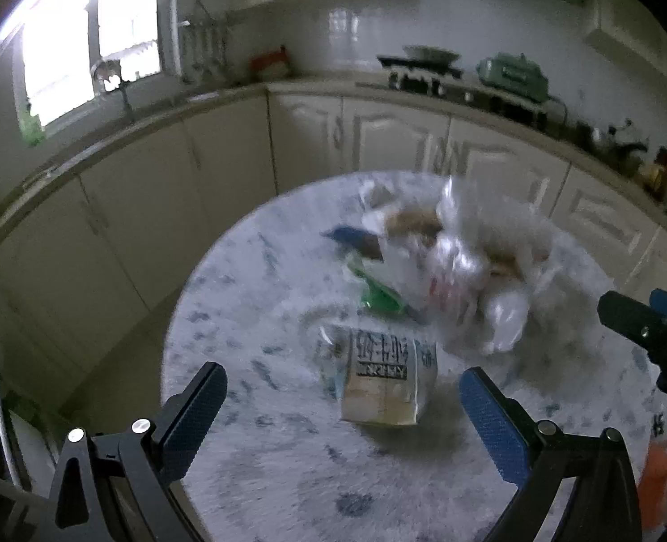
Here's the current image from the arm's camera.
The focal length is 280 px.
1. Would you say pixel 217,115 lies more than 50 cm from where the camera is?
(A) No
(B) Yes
(B) Yes
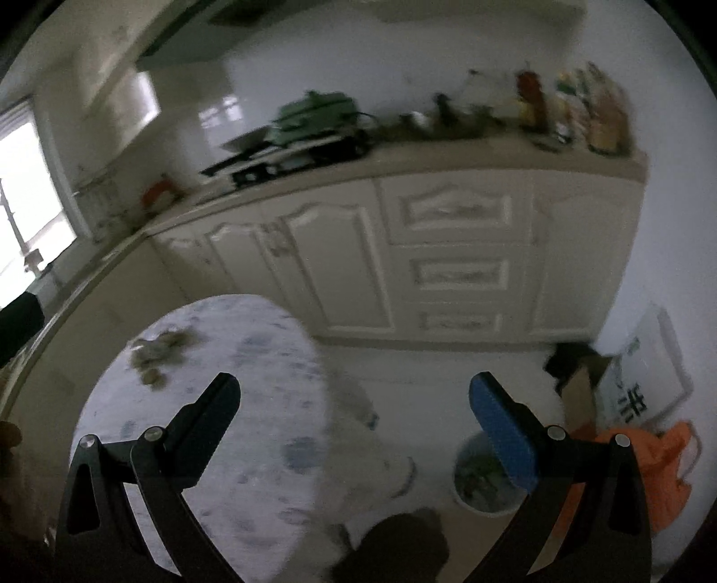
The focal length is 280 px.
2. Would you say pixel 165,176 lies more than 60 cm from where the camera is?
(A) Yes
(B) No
(A) Yes
